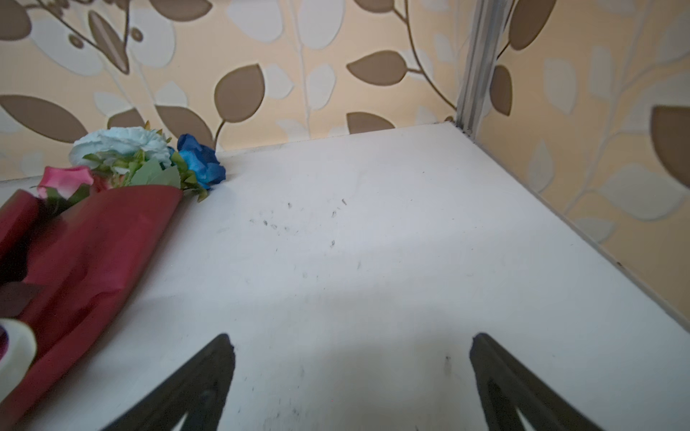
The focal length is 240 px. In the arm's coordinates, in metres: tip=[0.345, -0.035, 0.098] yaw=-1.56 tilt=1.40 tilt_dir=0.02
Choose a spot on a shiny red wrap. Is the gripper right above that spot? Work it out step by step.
Shiny red wrap: at (90, 253)
Going straight down, the gripper lands at: (359, 420)
Offset right in the image ≈ -0.233 m
Offset up in the image ≈ 0.108 m
Image right, in the arm's axes = (cos(yaw), sin(yaw)) = (cos(-1.56), sin(-1.56)) = (0.011, -1.000)
Image up, in the arm's axes = (-sin(yaw), cos(yaw)) = (1.000, 0.011)
Move = offset right × image right + offset up × image up = -0.233 × (0.011, -1.000) + 0.108 × (1.000, 0.011) = (0.105, 0.234) m
New position = tip + move = (0.345, -0.035) + (0.105, 0.234) = (0.450, 0.199) m
Length of the move = √(0.105² + 0.234²) = 0.256 m
Lined up (within 0.02 m)? 0.256 ≥ 0.02, so no
